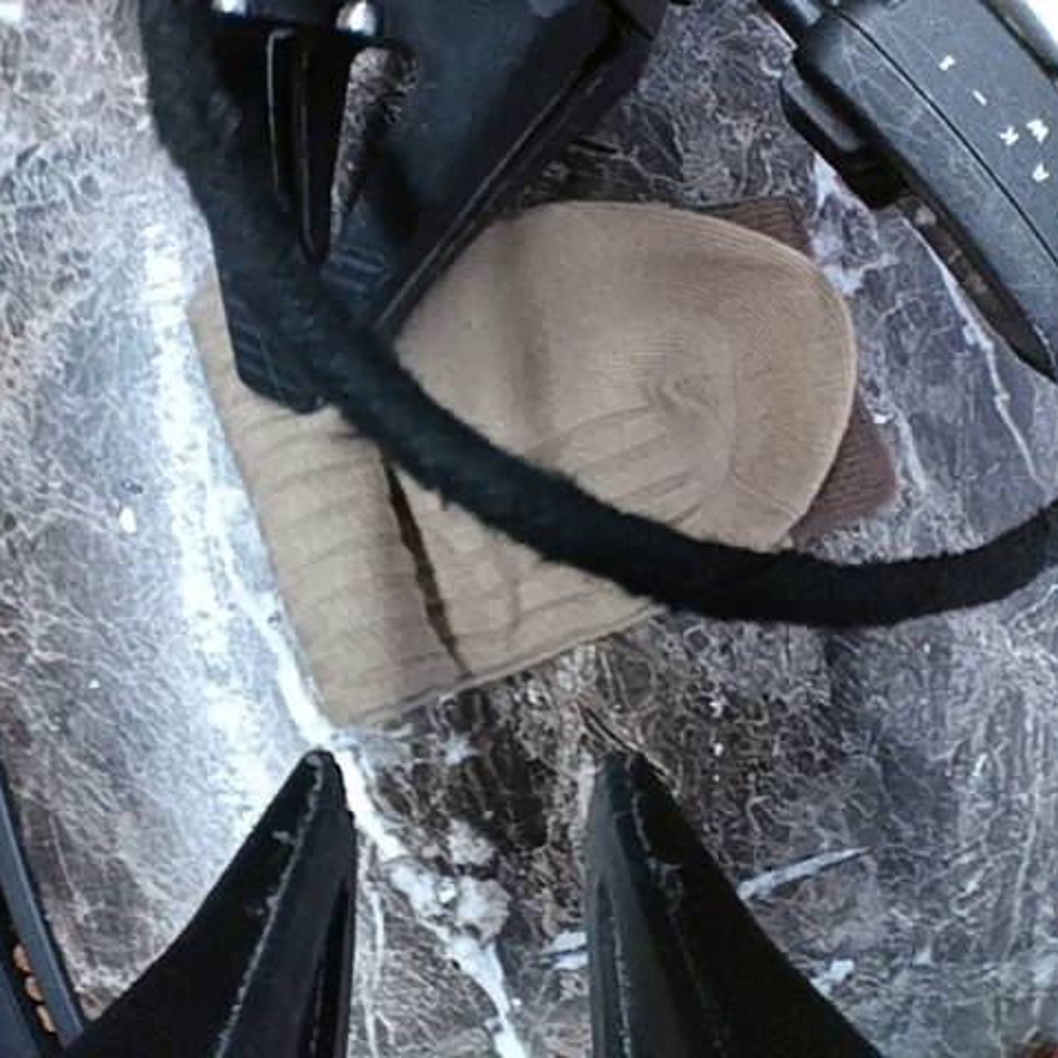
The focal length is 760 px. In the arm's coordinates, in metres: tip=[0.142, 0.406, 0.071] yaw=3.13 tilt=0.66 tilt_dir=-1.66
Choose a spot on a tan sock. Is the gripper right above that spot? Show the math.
Tan sock: pixel (653, 351)
Spot straight below the gripper: (458, 706)
Offset right in the image ≈ 0.034 m
Offset up in the image ≈ 0.064 m
Image right, in the arm's axes = (cos(yaw), sin(yaw)) = (cos(3.13), sin(3.13)) = (-1.000, 0.012)
Image up, in the arm's axes = (-sin(yaw), cos(yaw)) = (-0.012, -1.000)
Move = offset right × image right + offset up × image up = 0.034 × (-1.000, 0.012) + 0.064 × (-0.012, -1.000) = (-0.035, -0.064) m
Target = tip + move = (0.142, 0.406) + (-0.035, -0.064) = (0.107, 0.342) m
Length of the move = √((-0.035)² + (-0.064)²) = 0.073 m
Lined up (within 0.02 m)? 0.073 ≥ 0.02, so no
